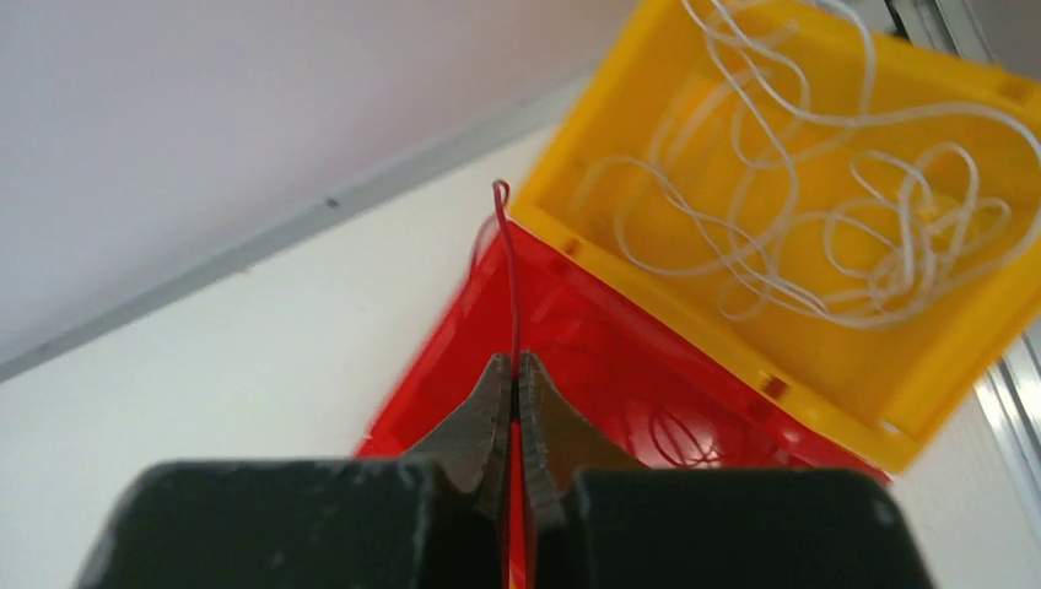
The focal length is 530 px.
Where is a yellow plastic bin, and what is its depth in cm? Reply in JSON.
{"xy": [869, 381], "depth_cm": 21.6}
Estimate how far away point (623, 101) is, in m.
0.223
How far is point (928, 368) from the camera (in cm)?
19.0
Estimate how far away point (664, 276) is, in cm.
26.6
